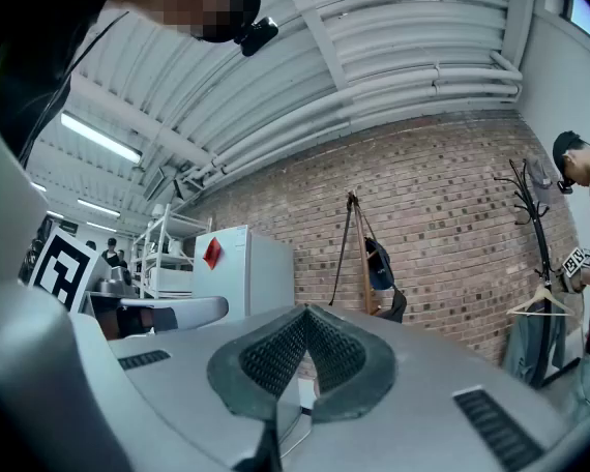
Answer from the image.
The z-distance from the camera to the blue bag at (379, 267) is 0.78 meters.
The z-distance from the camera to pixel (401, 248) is 0.92 meters.
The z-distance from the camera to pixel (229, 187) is 2.07 meters.
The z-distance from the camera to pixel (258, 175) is 1.80 meters.
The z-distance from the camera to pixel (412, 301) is 0.82 meters.
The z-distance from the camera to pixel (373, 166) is 1.12 meters.
